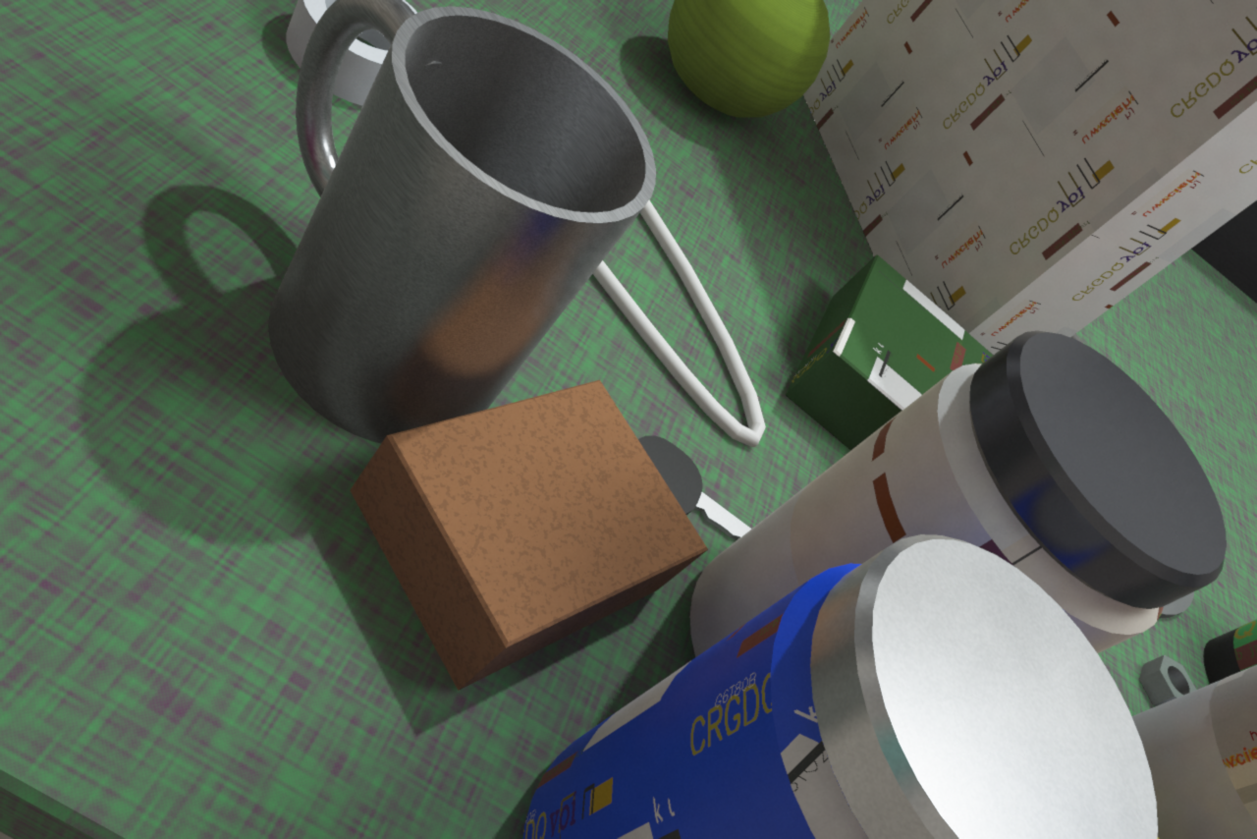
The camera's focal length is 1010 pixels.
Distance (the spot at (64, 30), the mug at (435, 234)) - 16.6 centimeters
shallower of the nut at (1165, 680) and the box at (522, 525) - The box
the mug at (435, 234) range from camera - 22.4 centimeters
